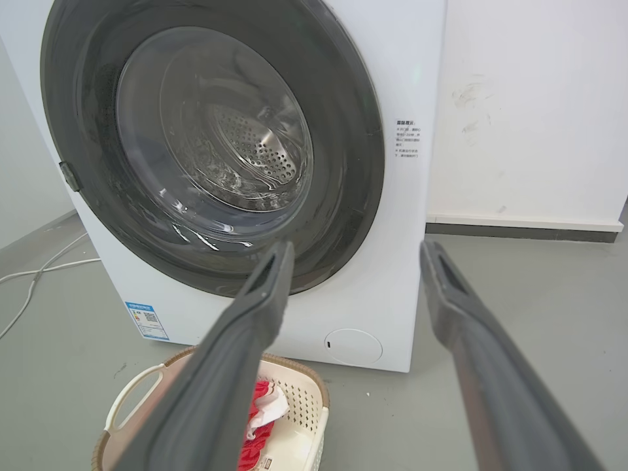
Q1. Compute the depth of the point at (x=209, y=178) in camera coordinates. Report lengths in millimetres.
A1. It's 576 millimetres away.

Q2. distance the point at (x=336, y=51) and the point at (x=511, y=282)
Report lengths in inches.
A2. Approximately 32.4 inches.

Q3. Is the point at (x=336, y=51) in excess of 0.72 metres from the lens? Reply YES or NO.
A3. NO

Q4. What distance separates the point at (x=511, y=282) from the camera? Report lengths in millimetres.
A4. Estimated at 861 millimetres.

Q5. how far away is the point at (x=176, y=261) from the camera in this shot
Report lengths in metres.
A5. It's about 0.581 metres away.

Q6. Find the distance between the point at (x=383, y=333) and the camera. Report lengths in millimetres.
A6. It's about 589 millimetres away.

